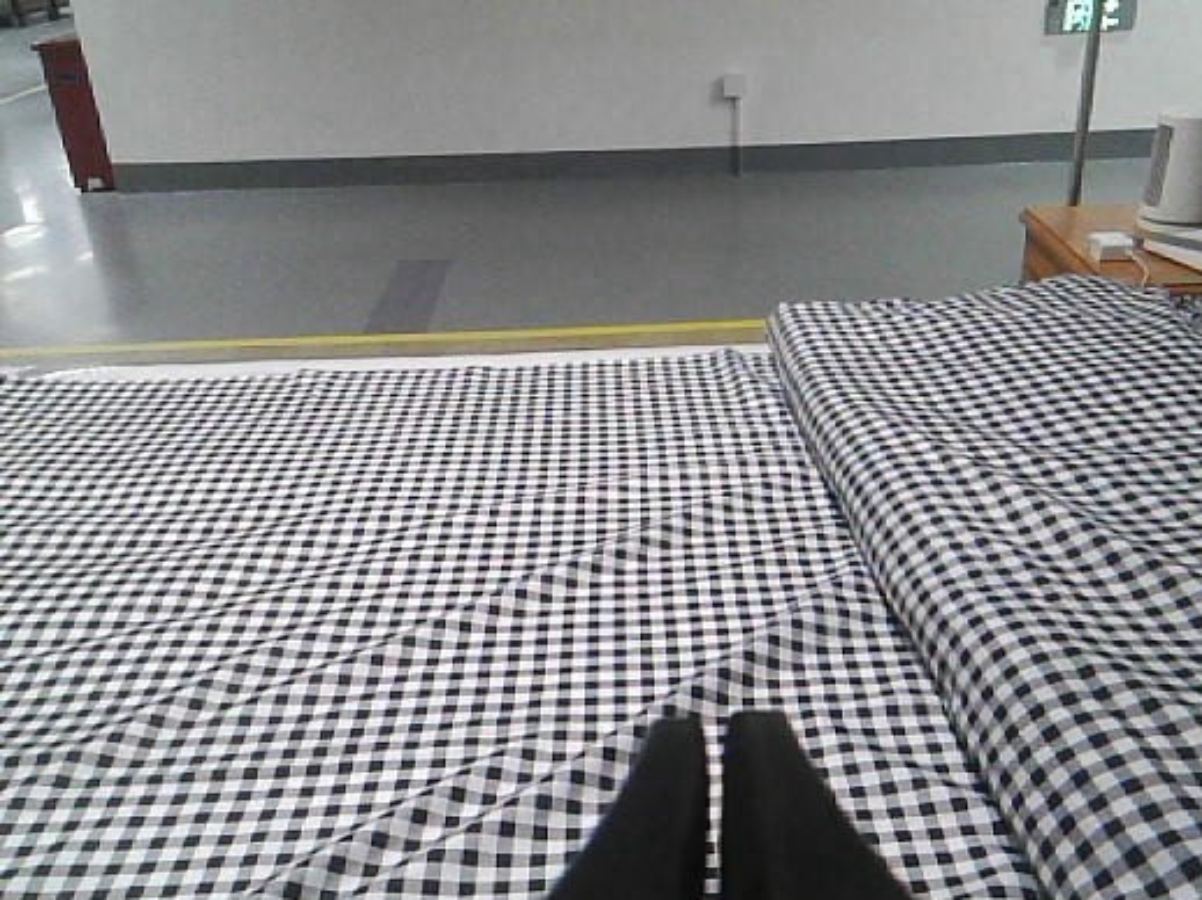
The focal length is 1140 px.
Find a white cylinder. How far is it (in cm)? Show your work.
Position in the image: (1189, 161)
Edge pixels: (1178, 224), (1192, 109)
Size in the image = √((1192 − 1178)² + (224 − 109)²) = 116 px
True size ≈ 18.3 cm
Distance from the camera = focal length × true size ÷ size in the image = 1140 × 18.3 ÷ 116 = 179.8 cm
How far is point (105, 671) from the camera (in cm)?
90.2
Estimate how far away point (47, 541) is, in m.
1.093
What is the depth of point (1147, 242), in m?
1.868
